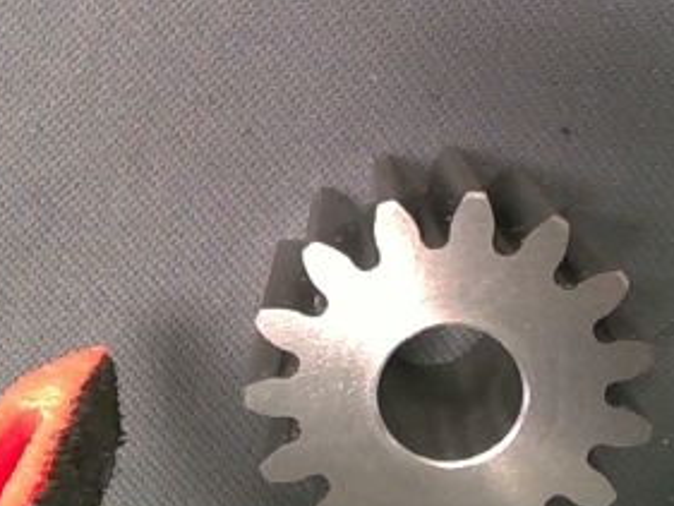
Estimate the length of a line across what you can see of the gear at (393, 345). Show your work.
Physical span ≈ 3.8 cm
Edges: (271, 284), (595, 445)
Span in pixels = √((595 − 271)² + (445 − 284)²) = 362 px
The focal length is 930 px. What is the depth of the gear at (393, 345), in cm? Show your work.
Distance from the camera = focal length × physical span / span in pixels = 930 × 3.8 / 362 = 9.8 cm
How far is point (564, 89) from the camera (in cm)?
11.3
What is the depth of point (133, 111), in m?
0.114
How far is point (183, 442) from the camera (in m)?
0.122
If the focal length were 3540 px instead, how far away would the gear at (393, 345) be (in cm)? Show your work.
Distance from the camera = focal length × physical span / span in pixels = 3540 × 3.8 / 362 = 37.2 cm
